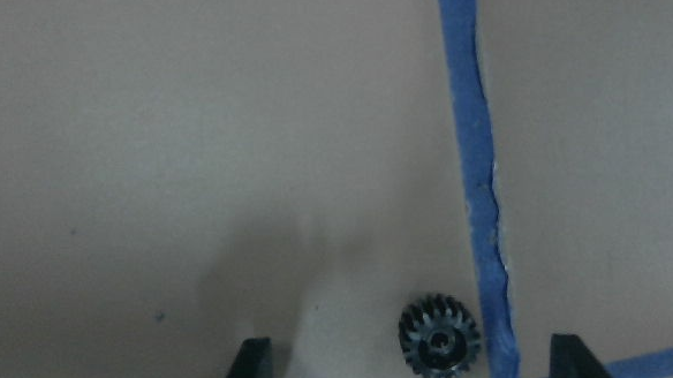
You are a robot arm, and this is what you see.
What's the straight-line gap from fingertip to the small black bearing gear at (x=440, y=338) (cm)? Tell me briefly.
=> Around 1.5 cm to the small black bearing gear at (x=440, y=338).
